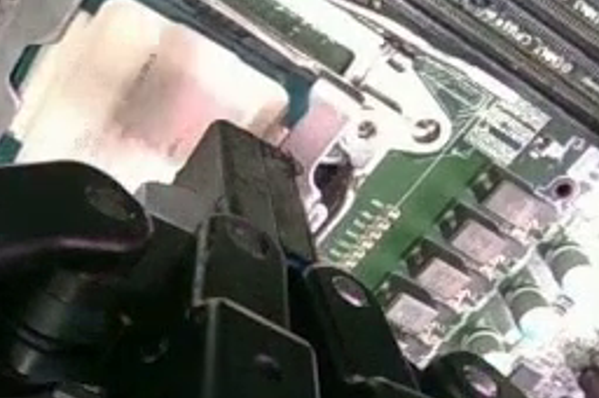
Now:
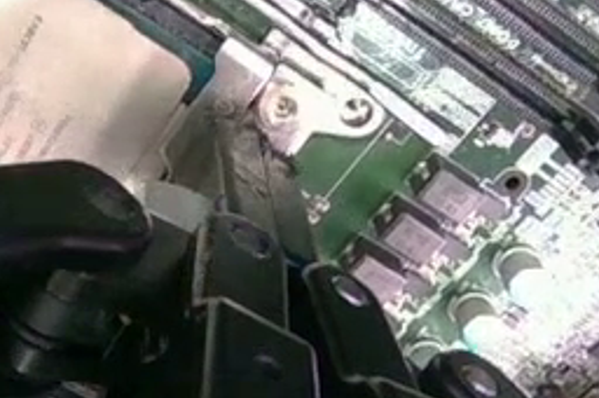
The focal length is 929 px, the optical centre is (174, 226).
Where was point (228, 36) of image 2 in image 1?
[316, 67]
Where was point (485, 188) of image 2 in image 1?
[539, 194]
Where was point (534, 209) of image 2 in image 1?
[582, 212]
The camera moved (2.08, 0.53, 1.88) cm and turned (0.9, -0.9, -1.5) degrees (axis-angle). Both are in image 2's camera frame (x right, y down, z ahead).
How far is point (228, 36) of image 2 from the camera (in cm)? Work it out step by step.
Match in image 1: (316, 67)
Lens distortion: small
Corrected for the turn = (316, 67) rotated by (-0.9, 0.9, 1.5) degrees = (335, 86)
Disparity in x = 335 - 228 = 107 px
Pixels from centre = 335 - 174 = 161 px
Depth = (focal length × move right - pixels from centre × move ahead) / disparity = (929 × 2.08 - 161 × 1.88) / 107 = (1932.32 - 302.68) / 107 = 1629.64 / 107 = 15.2 cm
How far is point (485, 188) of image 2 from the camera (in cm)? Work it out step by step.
Match in image 1: (539, 194)
Lens distortion: small
Corrected for the turn = (539, 194) rotated by (-0.9, 0.9, 1.5) degrees = (556, 218)
Disparity in x = 556 - 485 = 71 px
Pixels from centre = 556 - 174 = 382 px
Depth = (focal length × move right - pixels from centre × move ahead) / disparity = (929 × 2.08 - 382 × 1.88) / 71 = (1932.32 - 718.16) / 71 = 1214.16 / 71 = 17.1 cm
